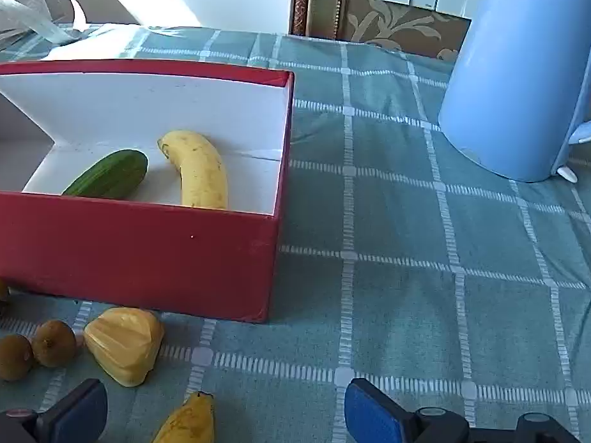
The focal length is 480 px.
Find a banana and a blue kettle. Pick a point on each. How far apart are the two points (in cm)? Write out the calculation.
Banana: pixel (197, 159), depth ≈ 37.1 cm
Blue kettle: pixel (524, 76), depth ≈ 35.7 cm
Offset in the image plane ≈ 31.6 cm
Depth offset = 37.1 − 35.7 = 1.4 cm
Total distance = √(offset in the image plane² + depth offset²) = √(31.6² + 1.4²) = 31.6 cm
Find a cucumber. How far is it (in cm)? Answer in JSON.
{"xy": [119, 171], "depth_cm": 36.4}
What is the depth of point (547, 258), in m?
0.358
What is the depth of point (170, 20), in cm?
78.0
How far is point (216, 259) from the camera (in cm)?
27.0
